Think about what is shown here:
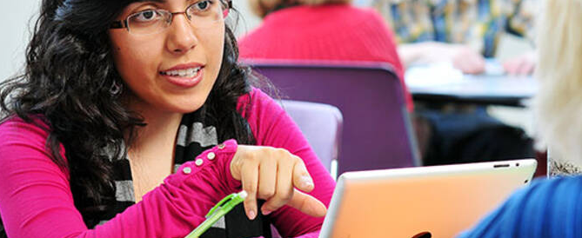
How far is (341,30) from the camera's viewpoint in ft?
9.82

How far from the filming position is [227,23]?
1714 mm

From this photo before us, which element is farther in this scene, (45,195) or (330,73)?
(330,73)

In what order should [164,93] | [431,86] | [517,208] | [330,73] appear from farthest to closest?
[431,86], [330,73], [164,93], [517,208]

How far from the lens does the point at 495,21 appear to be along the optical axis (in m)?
4.32

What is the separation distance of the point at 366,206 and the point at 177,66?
1.60 feet

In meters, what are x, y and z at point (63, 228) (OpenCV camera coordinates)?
(-0.33, 0.16, 1.34)

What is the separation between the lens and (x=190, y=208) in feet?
4.35

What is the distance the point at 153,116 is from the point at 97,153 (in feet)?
0.46

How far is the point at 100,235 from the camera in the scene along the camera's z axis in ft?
4.34

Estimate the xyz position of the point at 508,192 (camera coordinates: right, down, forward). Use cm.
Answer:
(29, 10, 124)

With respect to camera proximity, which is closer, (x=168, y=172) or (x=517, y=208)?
(x=517, y=208)

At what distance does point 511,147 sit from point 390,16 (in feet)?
2.95

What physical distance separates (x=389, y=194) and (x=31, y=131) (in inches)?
24.2

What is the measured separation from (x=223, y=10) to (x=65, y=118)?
12.6 inches

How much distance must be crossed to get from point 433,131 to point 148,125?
2373 millimetres

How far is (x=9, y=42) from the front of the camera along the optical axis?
3.23 m

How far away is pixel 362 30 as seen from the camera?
9.87 feet

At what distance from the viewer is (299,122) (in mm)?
2067

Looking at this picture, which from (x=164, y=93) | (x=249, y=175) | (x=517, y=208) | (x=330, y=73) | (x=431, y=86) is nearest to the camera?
(x=517, y=208)

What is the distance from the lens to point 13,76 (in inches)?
62.2

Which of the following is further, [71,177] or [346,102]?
[346,102]

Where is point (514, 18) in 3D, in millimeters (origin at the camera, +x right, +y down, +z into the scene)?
(1063, -478, 4357)
